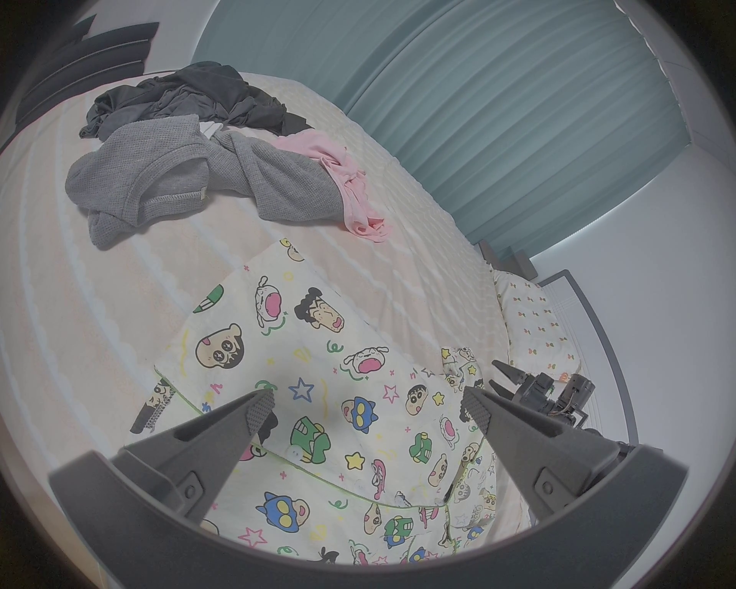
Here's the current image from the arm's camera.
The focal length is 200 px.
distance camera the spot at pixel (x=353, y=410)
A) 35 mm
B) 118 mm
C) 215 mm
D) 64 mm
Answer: C
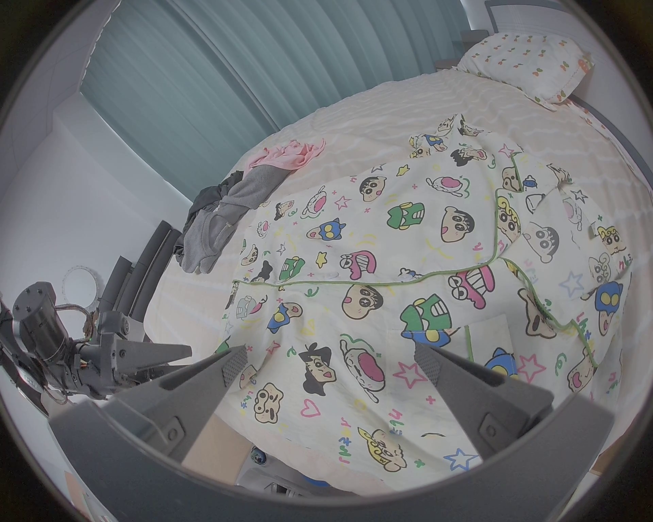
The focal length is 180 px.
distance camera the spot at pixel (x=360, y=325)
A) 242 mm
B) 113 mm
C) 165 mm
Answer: C
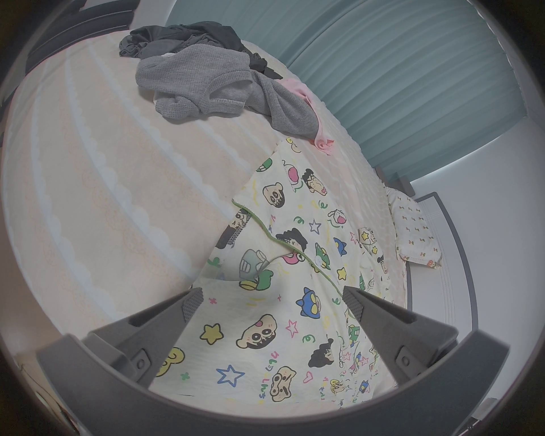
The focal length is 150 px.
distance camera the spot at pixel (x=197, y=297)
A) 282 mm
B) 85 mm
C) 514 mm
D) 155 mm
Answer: B
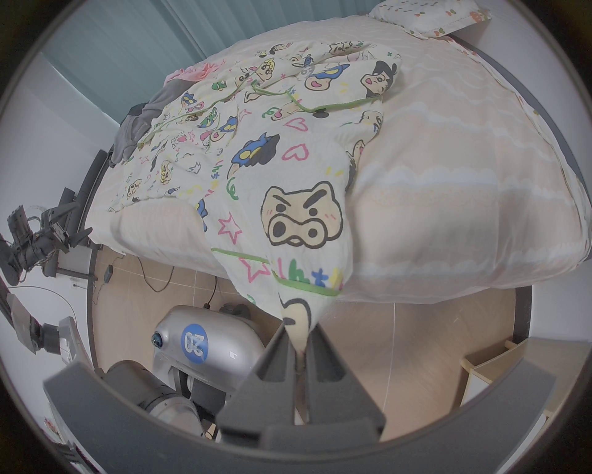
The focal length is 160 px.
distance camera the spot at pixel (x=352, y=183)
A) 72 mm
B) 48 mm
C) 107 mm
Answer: C
